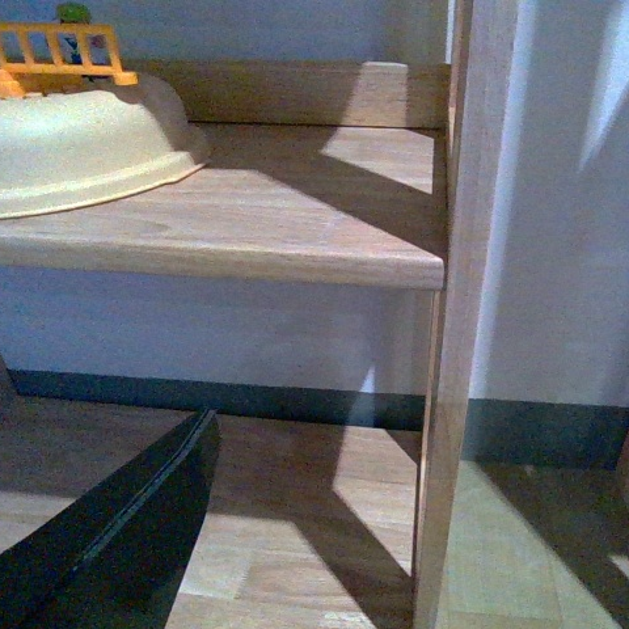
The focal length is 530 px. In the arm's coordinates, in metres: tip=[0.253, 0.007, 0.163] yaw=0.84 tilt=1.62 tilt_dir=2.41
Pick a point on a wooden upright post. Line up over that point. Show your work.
Wooden upright post: at (465, 316)
Where the gripper would land: below the picture
Offset right in the picture ~ 0.034 m
Offset up in the picture ~ 0.142 m
Picture right, in the arm's axes = (cos(yaw), sin(yaw)) = (cos(0.84), sin(0.84)) = (0.667, 0.745)
Picture up, in the arm's axes = (-sin(yaw), cos(yaw)) = (-0.745, 0.667)
Move = offset right * picture right + offset up * picture up = 0.034 * (0.667, 0.745) + 0.142 * (-0.745, 0.667) = (-0.083, 0.120) m
Target = tip + move = (0.253, 0.007) + (-0.083, 0.120) = (0.170, 0.127) m
Distance to move = sqrt((-0.083)**2 + 0.120**2) = 0.146 m
Lined up before moving (within 0.02 m)? 0.146 >= 0.02, so no
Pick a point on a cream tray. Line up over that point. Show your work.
Cream tray: at (66, 144)
Where the gripper would land: below the picture
Offset right in the picture ~ -0.173 m
Offset up in the picture ~ 0.203 m
Picture right, in the arm's axes = (cos(yaw), sin(yaw)) = (cos(0.84), sin(0.84)) = (0.667, 0.745)
Picture up, in the arm's axes = (-sin(yaw), cos(yaw)) = (-0.745, 0.667)
Move = offset right * picture right + offset up * picture up = -0.173 * (0.667, 0.745) + 0.203 * (-0.745, 0.667) = (-0.267, 0.007) m
Target = tip + move = (0.253, 0.007) + (-0.267, 0.007) = (-0.014, 0.014) m
Distance to move = sqrt((-0.267)**2 + 0.007**2) = 0.267 m
Lined up before moving (within 0.02 m)? 0.267 >= 0.02, so no
